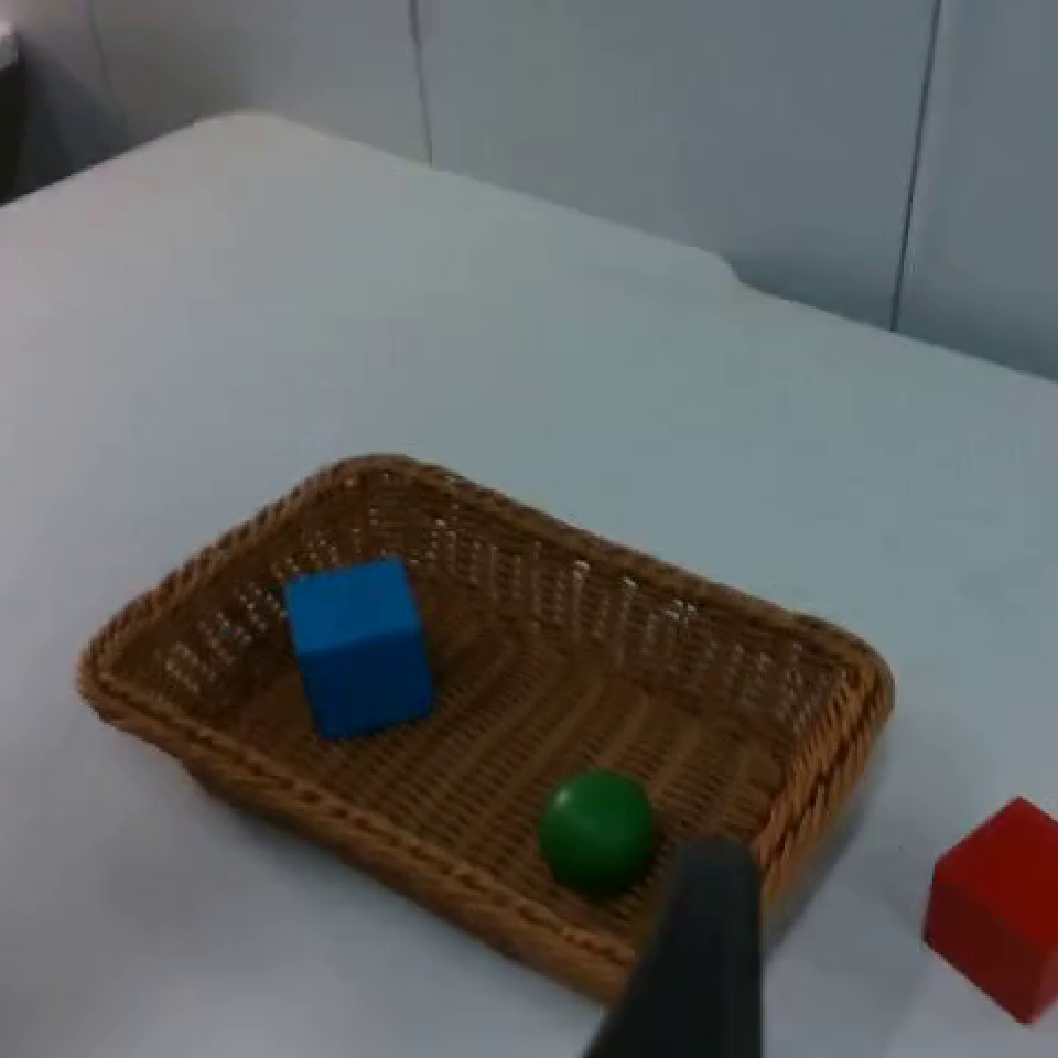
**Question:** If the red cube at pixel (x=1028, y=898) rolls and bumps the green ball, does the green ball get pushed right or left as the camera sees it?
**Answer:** left

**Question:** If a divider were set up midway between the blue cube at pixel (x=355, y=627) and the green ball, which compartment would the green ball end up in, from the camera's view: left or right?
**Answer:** right

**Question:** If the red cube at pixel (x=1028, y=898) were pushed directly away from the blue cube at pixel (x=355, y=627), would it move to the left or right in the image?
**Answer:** right

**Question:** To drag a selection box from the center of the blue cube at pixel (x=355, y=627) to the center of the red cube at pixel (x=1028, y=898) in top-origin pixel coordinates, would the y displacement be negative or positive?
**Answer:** positive

